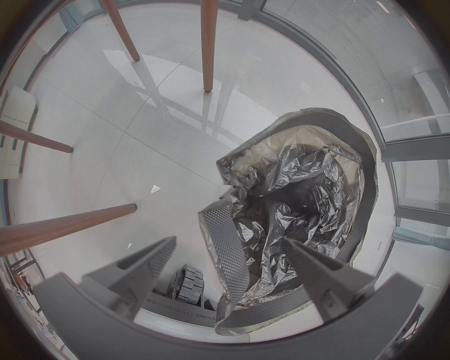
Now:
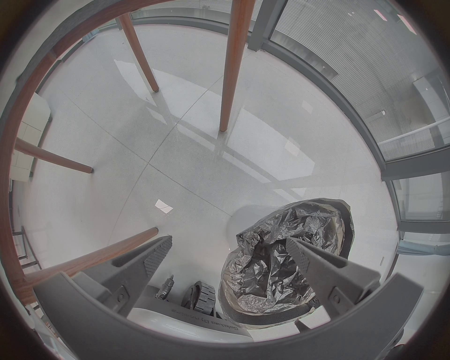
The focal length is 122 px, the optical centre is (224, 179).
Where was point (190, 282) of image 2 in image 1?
[177, 265]
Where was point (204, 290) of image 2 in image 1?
[189, 275]
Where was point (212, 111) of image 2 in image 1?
[196, 73]
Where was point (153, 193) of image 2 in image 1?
[130, 164]
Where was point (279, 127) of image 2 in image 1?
[272, 90]
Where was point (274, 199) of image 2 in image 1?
hidden
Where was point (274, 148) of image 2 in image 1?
[268, 111]
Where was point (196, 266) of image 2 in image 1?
[181, 247]
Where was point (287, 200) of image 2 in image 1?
hidden
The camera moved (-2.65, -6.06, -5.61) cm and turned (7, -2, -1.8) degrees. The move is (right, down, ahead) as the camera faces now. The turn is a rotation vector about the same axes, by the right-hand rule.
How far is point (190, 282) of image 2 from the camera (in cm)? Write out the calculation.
Same point in image 1: (177, 265)
Lens distortion: too large to triangulate
Depth ~ 35.5 cm
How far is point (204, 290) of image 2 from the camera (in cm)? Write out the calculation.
Same point in image 1: (189, 275)
Lens distortion: too large to triangulate
Depth ~ 28.7 cm
